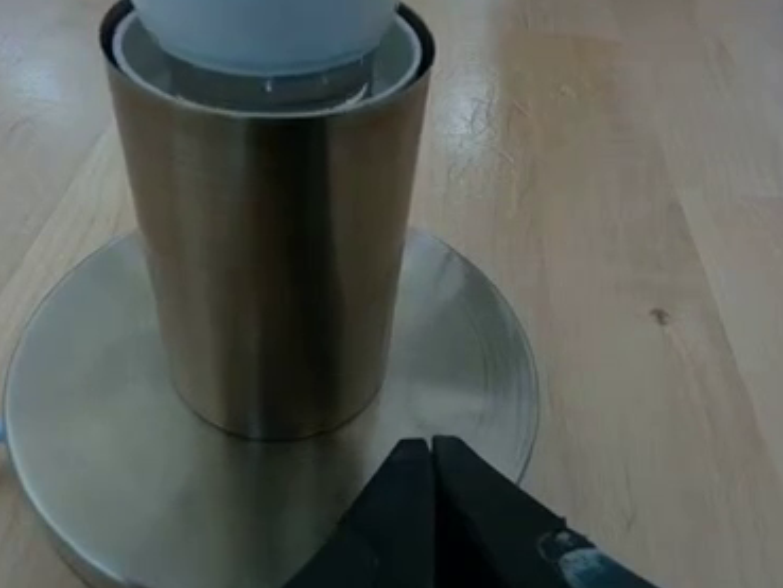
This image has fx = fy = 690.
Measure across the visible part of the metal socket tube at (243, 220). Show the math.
Physical size ~ 3.9 cm
Opposite edges: (138, 218), (406, 224)
Apparent size = sqrt((406 - 138)**2 + (224 - 218)**2) = 268 px
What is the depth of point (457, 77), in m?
0.242
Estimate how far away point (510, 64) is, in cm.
25.0
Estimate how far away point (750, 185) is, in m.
0.212
